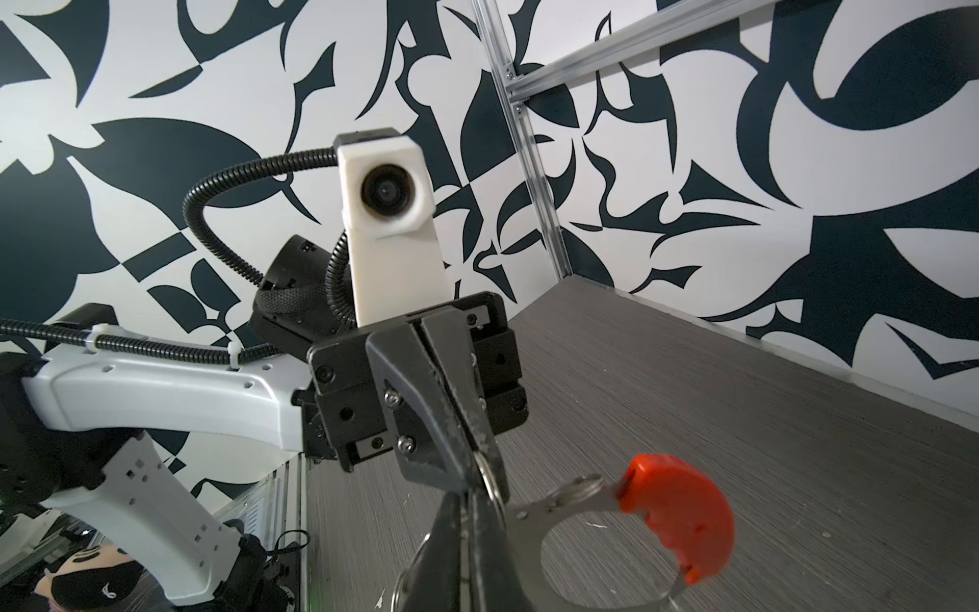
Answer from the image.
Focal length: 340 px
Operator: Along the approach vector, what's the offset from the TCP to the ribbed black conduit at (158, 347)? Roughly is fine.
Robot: 6 in.
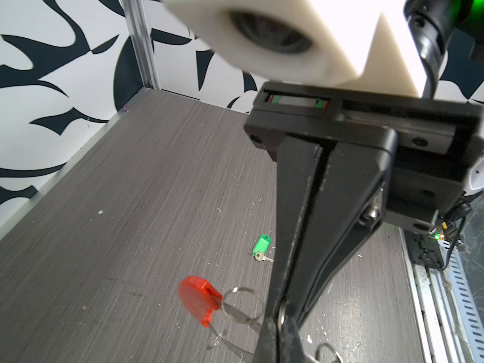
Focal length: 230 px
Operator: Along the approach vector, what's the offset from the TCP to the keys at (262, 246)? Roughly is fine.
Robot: 12 in.
